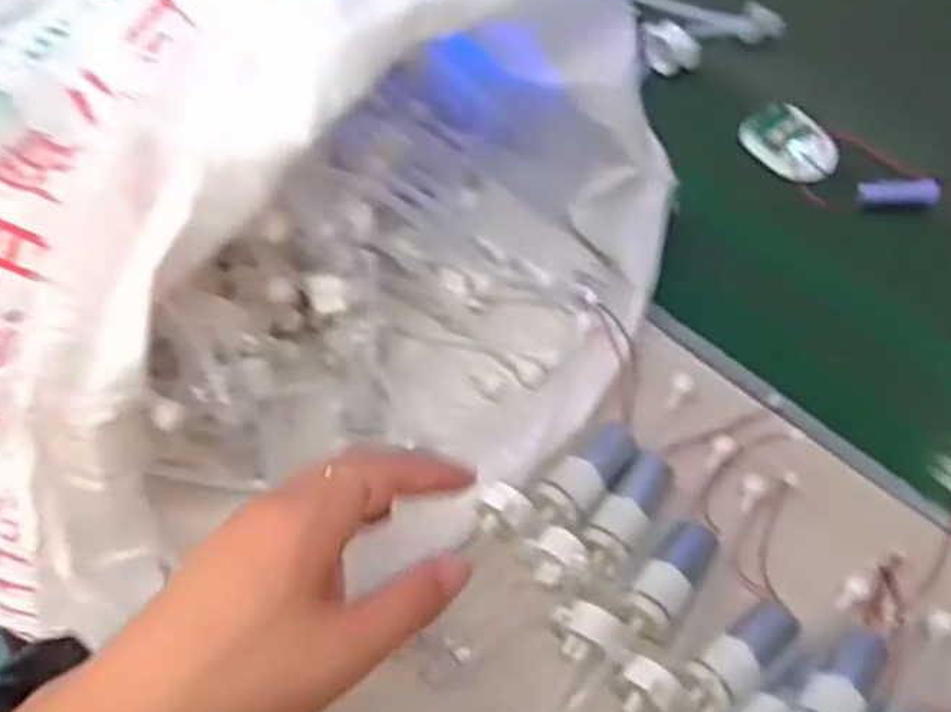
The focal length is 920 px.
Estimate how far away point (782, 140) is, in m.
0.592
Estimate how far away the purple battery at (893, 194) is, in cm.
57.8
